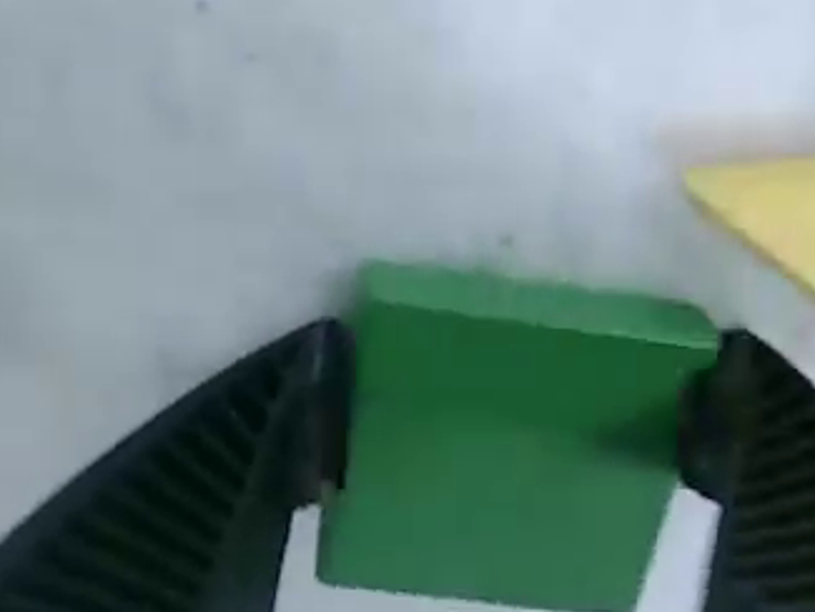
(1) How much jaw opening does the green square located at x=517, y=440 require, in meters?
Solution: Probably around 0.033 m.
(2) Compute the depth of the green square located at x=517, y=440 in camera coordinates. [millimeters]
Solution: The depth is 114 mm.
